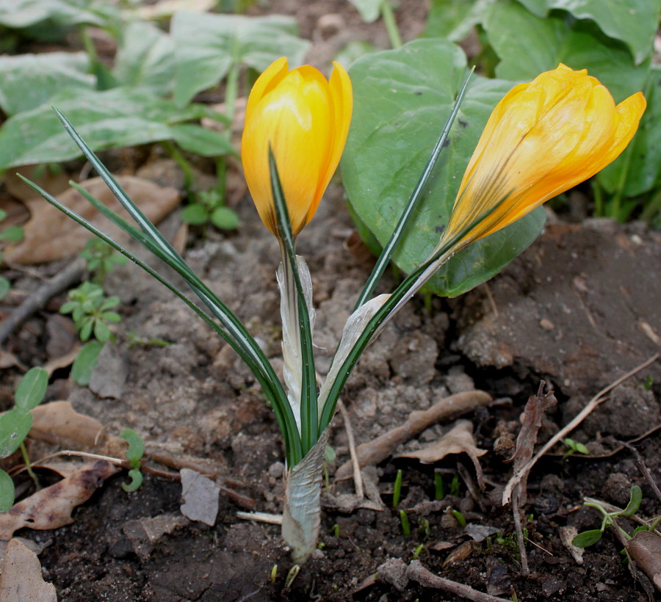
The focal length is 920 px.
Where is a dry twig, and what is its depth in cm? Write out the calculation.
Pixel: (414, 427)
Opposite edges: (335, 473), (482, 390)
Size in the image = sqrt((482 - 335)**2 + (473 - 390)**2) = 169 px
True size ~ 5.7 cm
Depth = focal length * true size / size in the image = 920 * 5.7 / 169 = 31.0 cm
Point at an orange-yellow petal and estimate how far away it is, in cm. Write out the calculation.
Pixel: (540, 149)
Opposite edges: (443, 236), (640, 93)
Size in the image = sqrt((640 - 443)**2 + (236 - 93)**2) = 243 px
True size ~ 6.3 cm
Depth = focal length * true size / size in the image = 920 * 6.3 / 243 = 23.9 cm
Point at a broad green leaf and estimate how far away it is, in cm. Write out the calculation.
Pixel: (407, 147)
Opposite edges: (394, 50), (460, 292)
Size in the image = sqrt((460 - 394)**2 + (292 - 50)**2) = 251 px
True size ~ 8.1 cm
Depth = focal length * true size / size in the image = 920 * 8.1 / 251 = 29.7 cm
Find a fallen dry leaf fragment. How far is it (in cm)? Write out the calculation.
Pixel: (73, 237)
Opposite edges: (4, 253), (175, 189)
Size in the image = sqrt((175 - 4)**2 + (253 - 189)**2) = 183 px
True size ~ 7.8 cm
Depth = focal length * true size / size in the image = 920 * 7.8 / 183 = 39.2 cm
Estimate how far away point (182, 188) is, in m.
0.420
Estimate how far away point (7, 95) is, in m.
0.410
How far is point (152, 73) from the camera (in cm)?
46.0
